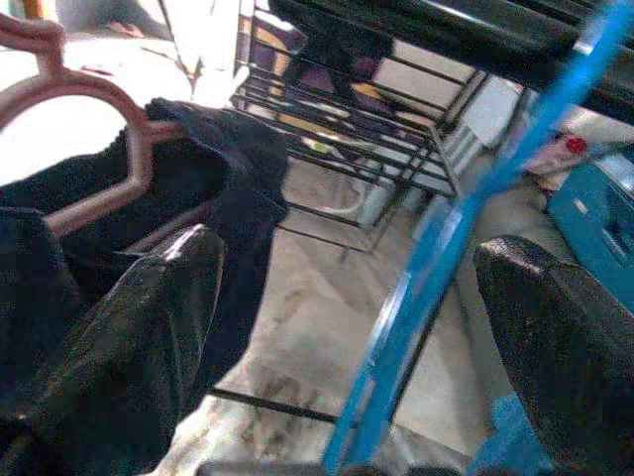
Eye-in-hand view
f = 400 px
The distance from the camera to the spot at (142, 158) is 21.2 cm.
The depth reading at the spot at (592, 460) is 6.3 cm.
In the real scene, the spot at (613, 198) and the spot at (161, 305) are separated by 106.4 cm, point to point.
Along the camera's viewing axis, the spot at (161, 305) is 6.8 cm out.
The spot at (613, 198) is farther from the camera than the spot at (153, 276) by 81.3 cm.
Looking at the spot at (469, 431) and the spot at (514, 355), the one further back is the spot at (469, 431).
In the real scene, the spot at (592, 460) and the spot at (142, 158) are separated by 21.4 cm, point to point.
